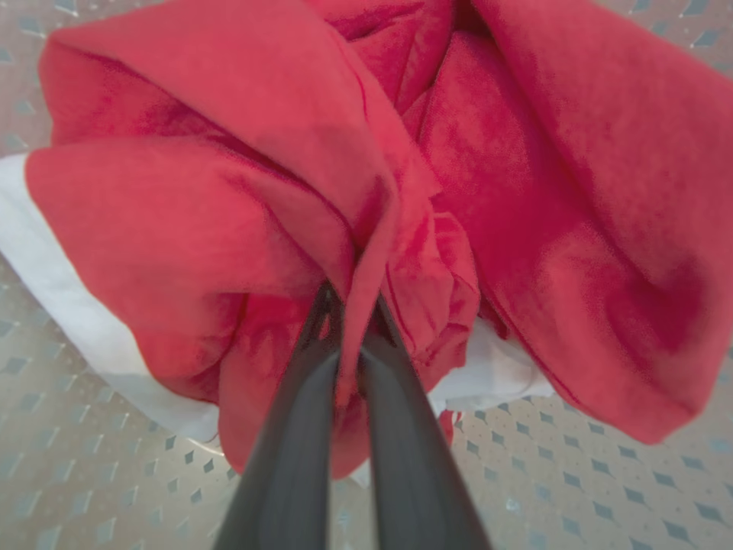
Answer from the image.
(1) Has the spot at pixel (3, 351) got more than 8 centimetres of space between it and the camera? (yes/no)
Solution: Yes.
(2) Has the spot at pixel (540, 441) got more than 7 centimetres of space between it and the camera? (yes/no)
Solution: Yes.
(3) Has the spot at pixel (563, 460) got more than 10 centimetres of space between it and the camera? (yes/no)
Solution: Yes.
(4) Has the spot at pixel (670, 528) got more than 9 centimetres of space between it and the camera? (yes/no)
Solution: Yes.
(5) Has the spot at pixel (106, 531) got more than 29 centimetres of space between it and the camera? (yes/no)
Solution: No.
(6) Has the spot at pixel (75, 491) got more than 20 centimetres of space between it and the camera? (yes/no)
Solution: No.
